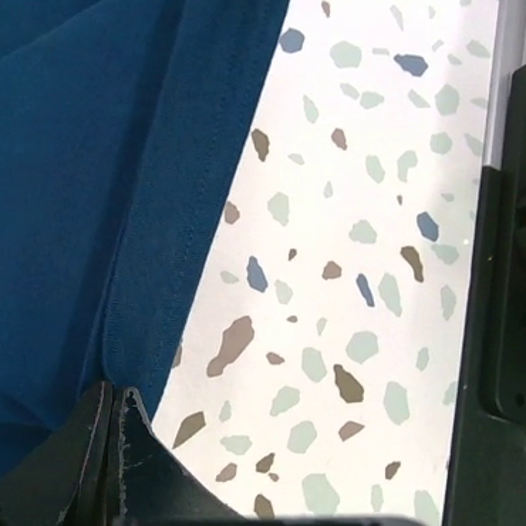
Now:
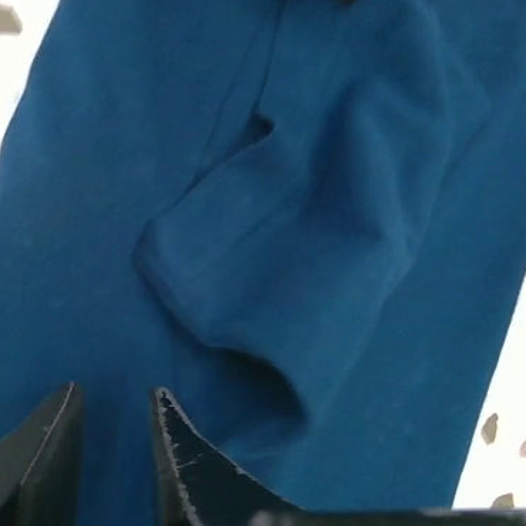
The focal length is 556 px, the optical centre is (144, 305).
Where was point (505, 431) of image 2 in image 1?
[190, 353]
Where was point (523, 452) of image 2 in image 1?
[212, 371]
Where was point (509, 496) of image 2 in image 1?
[199, 415]
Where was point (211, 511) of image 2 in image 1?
on the gripper
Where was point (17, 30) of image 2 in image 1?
out of view
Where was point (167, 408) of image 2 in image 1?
on the gripper
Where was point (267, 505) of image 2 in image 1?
on the gripper
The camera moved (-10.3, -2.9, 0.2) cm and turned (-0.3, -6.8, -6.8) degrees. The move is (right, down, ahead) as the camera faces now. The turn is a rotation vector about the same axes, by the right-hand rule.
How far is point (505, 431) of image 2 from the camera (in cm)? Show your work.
Same point in image 1: (190, 353)
Lens distortion: too large to triangulate
Depth by eye ≈ 22.2 cm
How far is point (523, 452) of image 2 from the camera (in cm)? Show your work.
Same point in image 1: (212, 371)
Lens distortion: too large to triangulate
Depth by eye ≈ 22.3 cm
